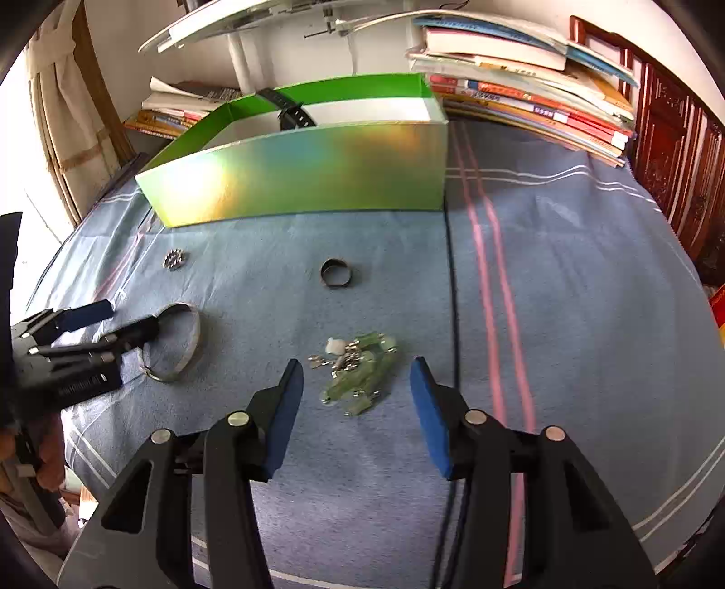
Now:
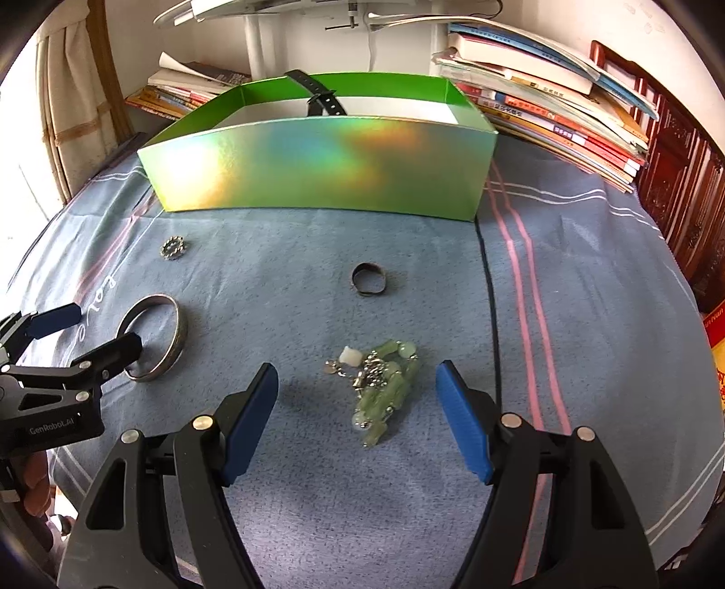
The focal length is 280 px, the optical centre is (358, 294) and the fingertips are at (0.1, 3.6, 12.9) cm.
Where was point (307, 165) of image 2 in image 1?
[286, 175]
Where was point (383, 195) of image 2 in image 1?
[354, 195]
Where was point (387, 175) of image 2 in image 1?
[355, 176]
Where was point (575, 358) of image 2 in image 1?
[545, 337]
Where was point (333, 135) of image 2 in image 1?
[304, 146]
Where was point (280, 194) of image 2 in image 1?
[265, 203]
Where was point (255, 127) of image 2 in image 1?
[238, 146]
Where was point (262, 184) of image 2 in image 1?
[248, 196]
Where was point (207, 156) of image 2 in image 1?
[198, 175]
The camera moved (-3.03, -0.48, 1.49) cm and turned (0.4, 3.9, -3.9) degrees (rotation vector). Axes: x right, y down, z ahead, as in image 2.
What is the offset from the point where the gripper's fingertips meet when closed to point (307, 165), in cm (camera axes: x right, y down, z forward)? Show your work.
Same point in image 1: (286, 175)
Lens distortion: too large to triangulate
Estimated depth ≈ 16.8 cm
Right of the camera ≈ -3.3 cm
Down from the camera ≈ -8.5 cm
From the fingertips = (right, down, depth) - fingertips = (-3.3, -8.5, 16.8) - (0.1, 3.6, 12.9) = (-3.4, -12.1, 3.9) cm
Would closing now pinch that exact spot? no
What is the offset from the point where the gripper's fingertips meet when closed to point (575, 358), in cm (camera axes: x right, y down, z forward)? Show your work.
Same point in image 1: (545, 337)
Lens distortion: too large to triangulate
Estimated depth ≈ 12.1 cm
Right of the camera ≈ 12.4 cm
Down from the camera ≈ 3.7 cm
From the fingertips = (right, down, depth) - fingertips = (12.4, 3.7, 12.1) - (0.1, 3.6, 12.9) = (12.3, 0.1, -0.8) cm
Would closing now pinch that exact spot? no
